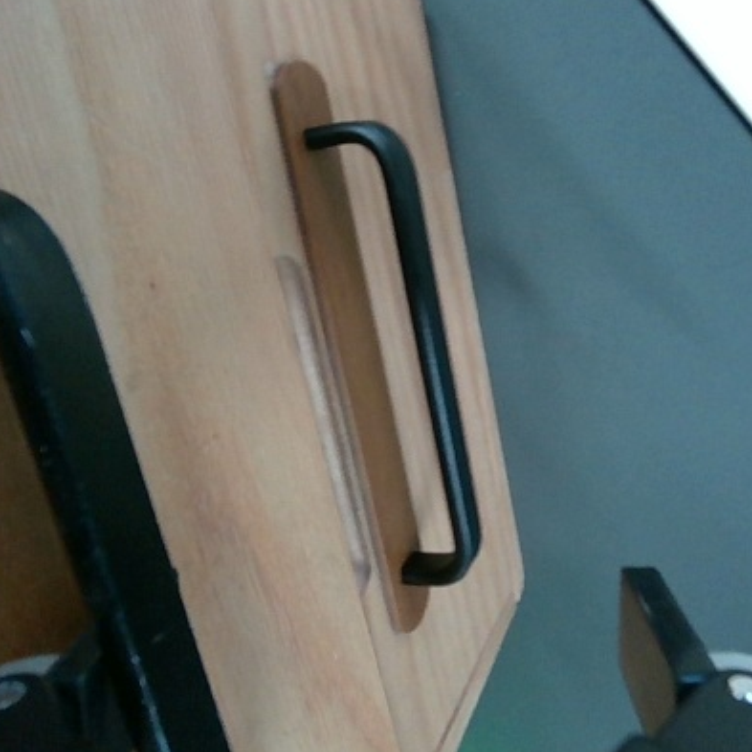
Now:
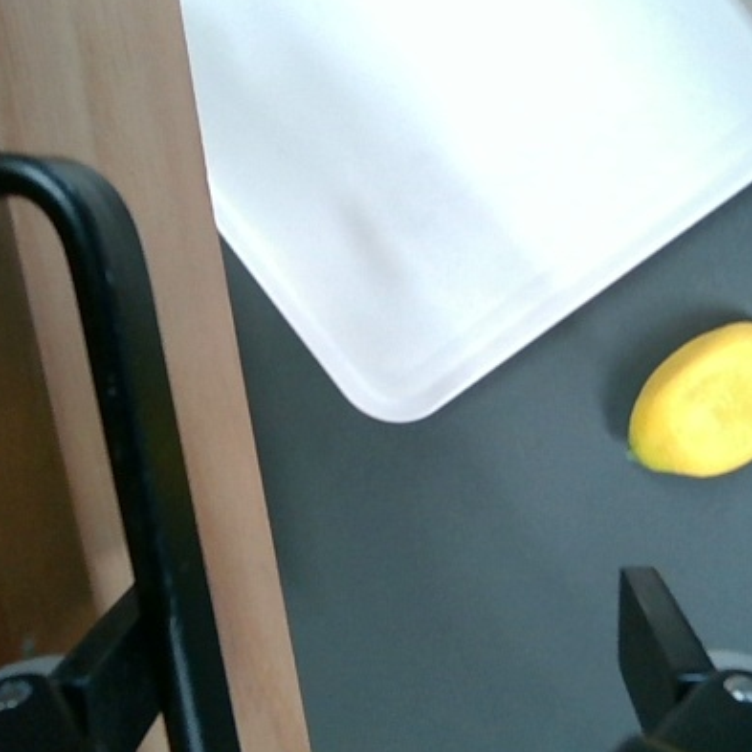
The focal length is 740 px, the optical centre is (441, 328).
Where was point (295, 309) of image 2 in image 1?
out of view
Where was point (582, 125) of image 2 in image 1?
out of view
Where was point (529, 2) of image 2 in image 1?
out of view
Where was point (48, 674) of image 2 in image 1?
on the gripper
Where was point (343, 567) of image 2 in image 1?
out of view
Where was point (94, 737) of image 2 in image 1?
on the gripper
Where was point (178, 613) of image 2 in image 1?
on the gripper
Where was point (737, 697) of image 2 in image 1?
on the gripper
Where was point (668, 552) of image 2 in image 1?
out of view
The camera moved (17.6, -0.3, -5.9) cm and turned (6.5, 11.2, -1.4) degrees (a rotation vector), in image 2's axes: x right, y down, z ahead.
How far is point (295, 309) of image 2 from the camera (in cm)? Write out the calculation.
In image 1: out of view, so can't triangulate
Estimated depth ≈ 39.3 cm
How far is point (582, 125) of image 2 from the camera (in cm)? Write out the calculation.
In image 1: out of view, so can't triangulate
Estimated depth ≈ 35.1 cm
